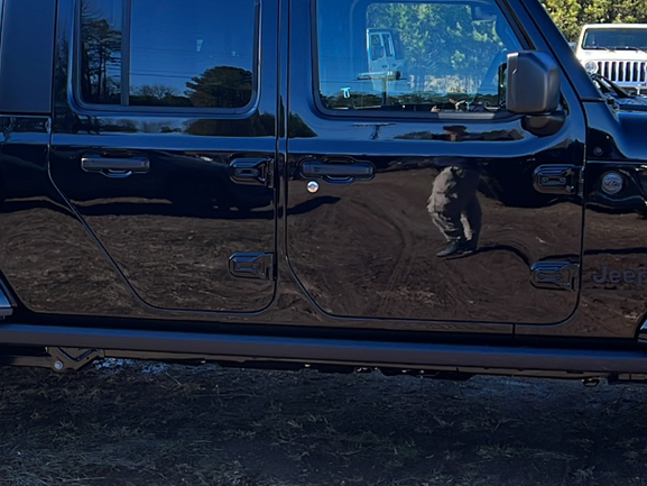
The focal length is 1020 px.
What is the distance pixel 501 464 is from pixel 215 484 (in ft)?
3.65

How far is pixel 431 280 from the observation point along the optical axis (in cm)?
359

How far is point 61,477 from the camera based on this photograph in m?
3.82

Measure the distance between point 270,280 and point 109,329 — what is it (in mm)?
654

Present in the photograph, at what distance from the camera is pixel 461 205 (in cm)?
352

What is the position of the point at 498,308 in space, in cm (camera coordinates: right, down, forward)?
(61, 22, 361)

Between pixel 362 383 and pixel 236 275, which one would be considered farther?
pixel 362 383

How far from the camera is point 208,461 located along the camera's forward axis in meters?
3.98

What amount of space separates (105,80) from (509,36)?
57.0 inches

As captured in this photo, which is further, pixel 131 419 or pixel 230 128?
pixel 131 419

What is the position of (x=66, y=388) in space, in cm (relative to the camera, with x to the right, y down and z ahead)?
(-123, 70, 485)

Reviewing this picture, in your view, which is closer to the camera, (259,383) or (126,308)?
(126,308)

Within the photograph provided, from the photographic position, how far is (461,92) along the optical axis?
3.57m

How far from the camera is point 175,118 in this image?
3.63 metres

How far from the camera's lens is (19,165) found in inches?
144

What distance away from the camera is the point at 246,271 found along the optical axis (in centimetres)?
365

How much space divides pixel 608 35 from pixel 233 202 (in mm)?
16184

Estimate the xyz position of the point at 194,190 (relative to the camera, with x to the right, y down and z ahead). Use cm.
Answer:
(-46, -19, 360)

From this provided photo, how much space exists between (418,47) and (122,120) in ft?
3.58

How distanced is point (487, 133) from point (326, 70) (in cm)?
60

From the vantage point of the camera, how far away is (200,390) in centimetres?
484
